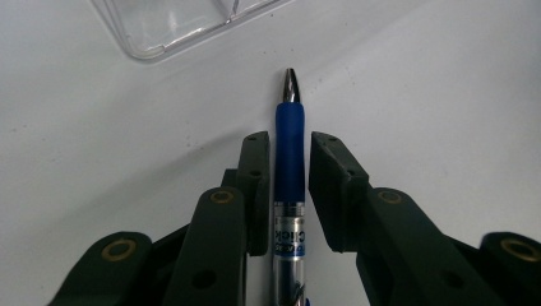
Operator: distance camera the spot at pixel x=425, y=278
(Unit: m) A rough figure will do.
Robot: 0.05
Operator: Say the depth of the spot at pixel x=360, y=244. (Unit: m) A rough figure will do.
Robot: 0.07
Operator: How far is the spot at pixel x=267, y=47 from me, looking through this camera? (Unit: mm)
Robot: 118
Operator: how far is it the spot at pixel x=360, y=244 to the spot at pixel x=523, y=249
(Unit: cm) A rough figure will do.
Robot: 3
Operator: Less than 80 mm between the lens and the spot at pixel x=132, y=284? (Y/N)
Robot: Y.
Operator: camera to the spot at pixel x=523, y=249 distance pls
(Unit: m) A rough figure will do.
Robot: 0.06
